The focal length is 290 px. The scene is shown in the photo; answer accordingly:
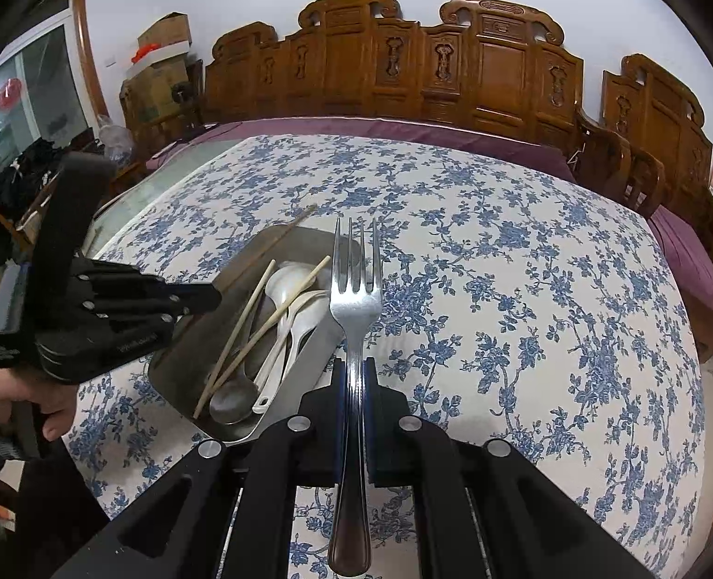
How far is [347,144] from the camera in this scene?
0.592 m

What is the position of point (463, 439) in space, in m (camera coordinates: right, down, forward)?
(0.083, 0.115, 0.189)

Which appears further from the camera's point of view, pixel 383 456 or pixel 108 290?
pixel 108 290

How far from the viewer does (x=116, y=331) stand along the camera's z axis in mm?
109

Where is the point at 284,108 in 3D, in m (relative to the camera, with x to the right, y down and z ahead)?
(-0.385, -0.980, 1.287)

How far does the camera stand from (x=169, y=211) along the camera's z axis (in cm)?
47.3

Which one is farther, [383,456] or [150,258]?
[150,258]

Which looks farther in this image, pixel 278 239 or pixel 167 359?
pixel 278 239

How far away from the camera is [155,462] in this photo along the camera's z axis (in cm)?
17.8

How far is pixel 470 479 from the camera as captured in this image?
0.063m

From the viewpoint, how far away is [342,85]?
110.7 centimetres

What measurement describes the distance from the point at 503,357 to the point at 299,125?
126.9 centimetres

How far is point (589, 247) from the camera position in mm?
323

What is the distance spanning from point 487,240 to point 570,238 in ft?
0.499

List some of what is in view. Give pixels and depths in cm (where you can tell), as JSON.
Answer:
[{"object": "window", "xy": [25, 100]}, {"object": "purple cover", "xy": [401, 128], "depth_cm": 97.9}, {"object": "blue-flowered tablecloth", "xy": [518, 286], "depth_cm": 28.5}, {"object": "metal spoon", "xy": [234, 400], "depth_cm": 20.9}, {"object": "steel fork", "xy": [357, 305], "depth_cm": 13.9}]

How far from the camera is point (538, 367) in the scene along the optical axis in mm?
220

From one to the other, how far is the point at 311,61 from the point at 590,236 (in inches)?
56.04

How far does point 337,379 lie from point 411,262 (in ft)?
0.763
